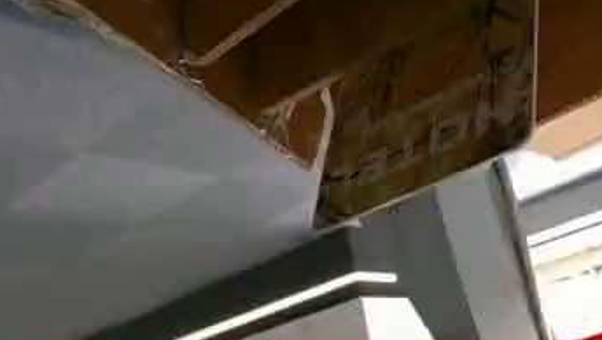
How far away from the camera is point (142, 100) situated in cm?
204.0

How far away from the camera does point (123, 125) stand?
2141 mm

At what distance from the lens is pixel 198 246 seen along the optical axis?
10.583ft

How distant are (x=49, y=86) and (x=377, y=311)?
184.9 centimetres

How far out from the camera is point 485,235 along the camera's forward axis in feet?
4.747

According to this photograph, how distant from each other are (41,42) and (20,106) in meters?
0.284

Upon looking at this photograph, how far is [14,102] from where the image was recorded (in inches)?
76.94

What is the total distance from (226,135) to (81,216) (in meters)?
0.692

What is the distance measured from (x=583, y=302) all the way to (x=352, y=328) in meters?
1.396

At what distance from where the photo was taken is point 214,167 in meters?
2.505

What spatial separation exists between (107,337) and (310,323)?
1.339 metres

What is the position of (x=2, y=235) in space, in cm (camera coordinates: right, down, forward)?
(-100.3, 23.2, 271.8)

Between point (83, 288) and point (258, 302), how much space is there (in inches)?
30.69

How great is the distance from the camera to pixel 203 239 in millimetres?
3144

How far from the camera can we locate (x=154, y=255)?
321.5cm

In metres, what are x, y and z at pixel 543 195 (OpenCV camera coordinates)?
(1.166, 0.119, 3.526)

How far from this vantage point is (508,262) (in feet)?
4.833

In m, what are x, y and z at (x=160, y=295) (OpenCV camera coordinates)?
(-0.681, 0.624, 3.812)
